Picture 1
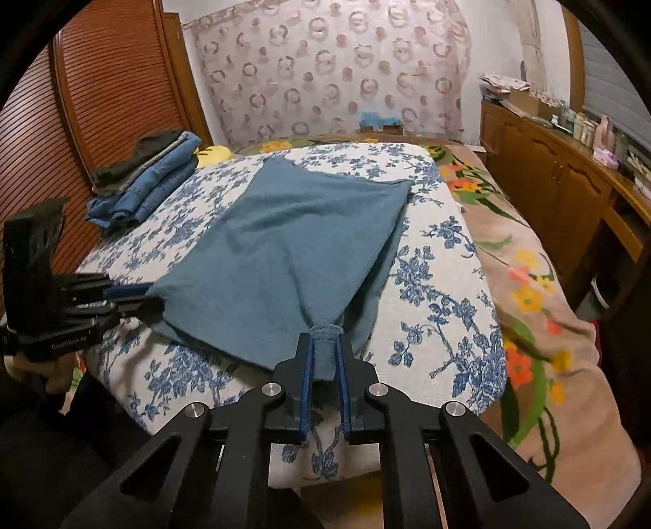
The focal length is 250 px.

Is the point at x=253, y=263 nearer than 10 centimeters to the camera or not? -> no
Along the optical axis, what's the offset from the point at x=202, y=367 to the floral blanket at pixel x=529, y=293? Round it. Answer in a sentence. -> The camera's distance to the floral blanket at pixel x=529, y=293 is greater than its distance to the point at x=202, y=367 by 28 centimeters.
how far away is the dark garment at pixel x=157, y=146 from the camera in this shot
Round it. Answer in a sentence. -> From where the picture was taken, the dark garment at pixel x=157, y=146 is about 43 centimeters away.
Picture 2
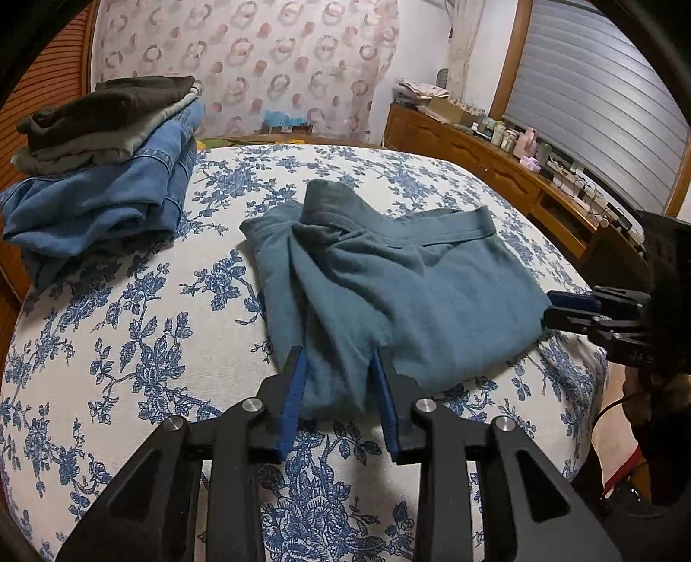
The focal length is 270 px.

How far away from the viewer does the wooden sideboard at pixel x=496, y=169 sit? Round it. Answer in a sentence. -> The image puts the wooden sideboard at pixel x=496, y=169 at a depth of 120 centimeters.
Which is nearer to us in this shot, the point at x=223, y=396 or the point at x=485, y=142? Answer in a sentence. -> Between the point at x=223, y=396 and the point at x=485, y=142, the one closer to the camera is the point at x=223, y=396.
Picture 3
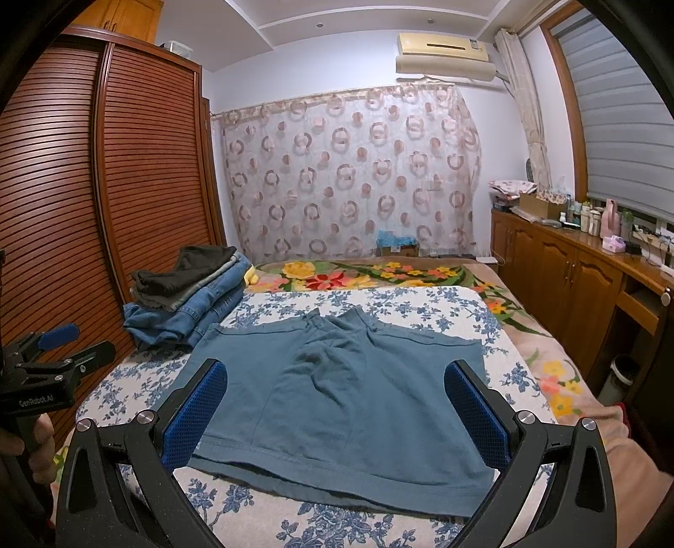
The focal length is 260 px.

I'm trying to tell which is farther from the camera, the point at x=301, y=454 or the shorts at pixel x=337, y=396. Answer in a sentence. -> Between the point at x=301, y=454 and the shorts at pixel x=337, y=396, the greater distance from the camera belongs to the shorts at pixel x=337, y=396.
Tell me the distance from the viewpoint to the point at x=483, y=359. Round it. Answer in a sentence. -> The image puts the point at x=483, y=359 at a depth of 32 centimeters.
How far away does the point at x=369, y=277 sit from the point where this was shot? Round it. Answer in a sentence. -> The depth at the point at x=369, y=277 is 135 centimeters.
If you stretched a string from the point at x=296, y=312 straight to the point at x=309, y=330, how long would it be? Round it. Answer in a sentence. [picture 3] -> distance from the point at x=296, y=312 to the point at x=309, y=330 is roughly 10 centimeters
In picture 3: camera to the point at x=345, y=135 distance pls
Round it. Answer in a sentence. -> The image puts the point at x=345, y=135 at a depth of 188 centimeters.
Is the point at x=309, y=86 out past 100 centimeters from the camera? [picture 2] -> yes
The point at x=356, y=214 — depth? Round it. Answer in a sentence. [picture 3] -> The point at x=356, y=214 has a depth from the camera of 213 centimeters.
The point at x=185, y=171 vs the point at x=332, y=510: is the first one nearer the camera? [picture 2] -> no
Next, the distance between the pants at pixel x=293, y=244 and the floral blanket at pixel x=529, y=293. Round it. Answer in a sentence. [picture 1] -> The floral blanket at pixel x=529, y=293 lies at a distance from the pants at pixel x=293, y=244 of about 57 centimeters.
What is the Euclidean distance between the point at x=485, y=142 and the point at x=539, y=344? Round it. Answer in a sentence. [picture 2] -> As the crow flies, the point at x=485, y=142 to the point at x=539, y=344 is 169 centimeters.
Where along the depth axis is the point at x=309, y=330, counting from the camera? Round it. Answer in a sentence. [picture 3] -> The depth at the point at x=309, y=330 is 43 centimeters.
